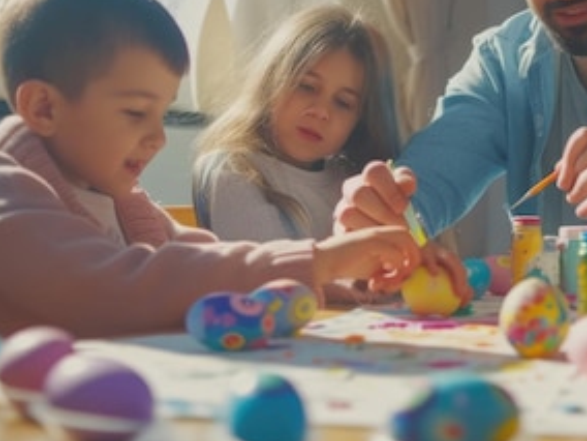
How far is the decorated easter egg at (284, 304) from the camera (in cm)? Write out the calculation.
Edges: (270, 281), (296, 334)
True size ≈ 4.5 cm
Apparent size = √((296 − 270)² + (334 − 281)²) = 59 px
Focal length ≈ 1430 px
Distance = focal length × true size / apparent size = 1430 × 4.5 / 59 = 109.1 cm
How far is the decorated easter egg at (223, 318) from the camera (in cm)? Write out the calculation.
Edges: (184, 321), (271, 321)
True size ≈ 6.2 cm
Apparent size = 271 − 184 = 87 px
Distance = focal length × true size / apparent size = 1430 × 6.2 / 87 = 101.9 cm
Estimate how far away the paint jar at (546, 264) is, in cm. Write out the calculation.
Edges: (552, 235), (552, 285)
True size ≈ 5.0 cm
Apparent size = 285 − 235 = 50 px
Distance = focal length × true size / apparent size = 1430 × 5.0 / 50 = 143.0 cm
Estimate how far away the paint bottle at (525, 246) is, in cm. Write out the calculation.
Edges: (523, 216), (519, 282)
True size ≈ 6.8 cm
Apparent size = √((523 − 519)² + (282 − 216)²) = 66 px
Distance = focal length × true size / apparent size = 1430 × 6.8 / 66 = 147.3 cm
